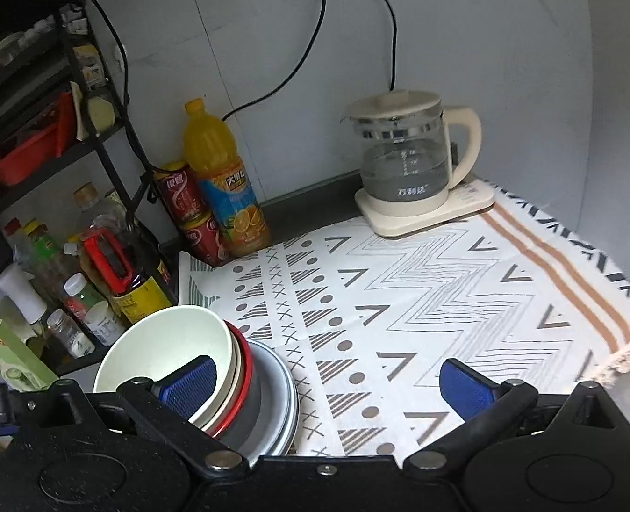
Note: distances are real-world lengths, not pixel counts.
Prompt: Calculate the distance from point 373,405 to point 335,51.
Response: 55.6 cm

Prompt: Calculate the distance from point 38,363 to point 165,232.
Response: 35.2 cm

Prompt: Calculate the distance from point 529,353 to point 548,292.
Response: 10.3 cm

Prompt: Depth order question: does point 529,353 come after point 335,51 going away from the camera?
Response: no

